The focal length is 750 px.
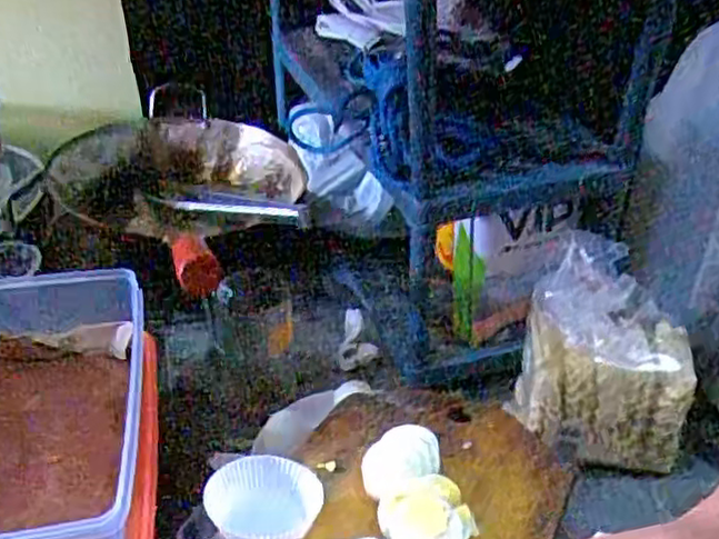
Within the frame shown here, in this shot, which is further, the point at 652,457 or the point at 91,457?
the point at 652,457

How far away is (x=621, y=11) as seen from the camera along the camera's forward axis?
2.088 feet

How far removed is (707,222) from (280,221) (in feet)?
1.292

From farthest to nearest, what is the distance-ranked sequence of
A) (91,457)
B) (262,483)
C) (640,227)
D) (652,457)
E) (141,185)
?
(141,185) > (640,227) > (652,457) > (91,457) > (262,483)

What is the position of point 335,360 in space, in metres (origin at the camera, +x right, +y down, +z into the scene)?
(-0.026, 0.094, 0.771)

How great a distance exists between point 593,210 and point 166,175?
0.511 meters

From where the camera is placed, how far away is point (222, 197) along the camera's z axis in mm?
972

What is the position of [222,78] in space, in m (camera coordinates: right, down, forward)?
(-0.193, -0.268, 1.063)

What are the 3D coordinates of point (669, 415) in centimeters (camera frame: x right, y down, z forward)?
(25.1, 12.0, 64.2)

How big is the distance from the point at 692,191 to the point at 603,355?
0.190 m

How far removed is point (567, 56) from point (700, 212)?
192mm

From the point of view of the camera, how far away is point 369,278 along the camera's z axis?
2.572ft

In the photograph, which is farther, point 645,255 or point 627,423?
point 645,255

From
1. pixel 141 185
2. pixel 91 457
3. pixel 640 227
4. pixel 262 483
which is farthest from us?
pixel 141 185

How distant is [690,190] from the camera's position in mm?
711

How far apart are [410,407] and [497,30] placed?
0.995 ft

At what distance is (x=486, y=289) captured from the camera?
736 mm

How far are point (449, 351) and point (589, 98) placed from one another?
0.870ft

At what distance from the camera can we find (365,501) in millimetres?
476

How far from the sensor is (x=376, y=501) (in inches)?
18.67

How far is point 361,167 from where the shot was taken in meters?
0.858

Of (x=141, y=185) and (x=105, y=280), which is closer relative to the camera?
(x=105, y=280)

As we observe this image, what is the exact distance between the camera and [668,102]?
69.1 centimetres
